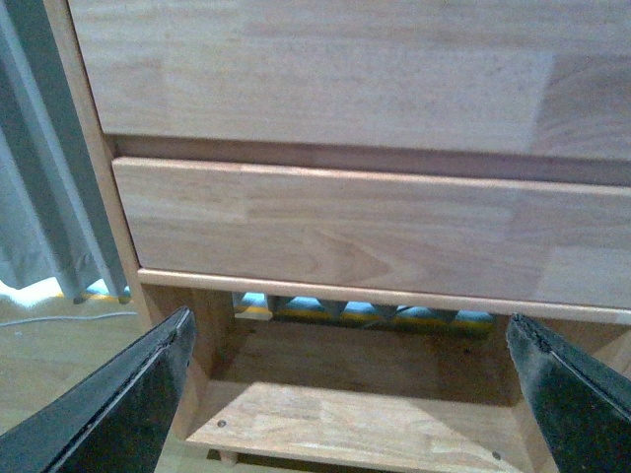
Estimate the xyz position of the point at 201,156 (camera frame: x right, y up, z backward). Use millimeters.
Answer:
(-109, 83, -379)

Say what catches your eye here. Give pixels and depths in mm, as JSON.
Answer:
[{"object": "plain flat drawer fronts", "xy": [374, 236], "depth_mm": 397}]

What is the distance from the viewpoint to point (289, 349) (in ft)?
2.801

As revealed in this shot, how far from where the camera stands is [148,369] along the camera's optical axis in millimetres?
78

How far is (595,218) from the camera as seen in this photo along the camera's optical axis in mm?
363

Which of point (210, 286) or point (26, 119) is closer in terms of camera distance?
point (210, 286)

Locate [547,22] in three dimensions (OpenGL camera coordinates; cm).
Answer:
(17.0, 16.1, -28.5)

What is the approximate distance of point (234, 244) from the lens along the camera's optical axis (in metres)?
0.422

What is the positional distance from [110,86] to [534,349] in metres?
0.383

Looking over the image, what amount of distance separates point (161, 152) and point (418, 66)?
0.248 meters

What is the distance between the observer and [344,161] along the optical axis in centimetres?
36.1

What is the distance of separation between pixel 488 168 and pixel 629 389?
30.7 centimetres

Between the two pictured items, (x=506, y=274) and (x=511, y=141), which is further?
(x=506, y=274)

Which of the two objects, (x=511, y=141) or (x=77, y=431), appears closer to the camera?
(x=77, y=431)

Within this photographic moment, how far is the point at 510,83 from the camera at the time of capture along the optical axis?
30.8 cm

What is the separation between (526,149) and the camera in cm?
33.5

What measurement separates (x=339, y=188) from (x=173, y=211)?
0.577 ft

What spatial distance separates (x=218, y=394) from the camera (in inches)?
29.32
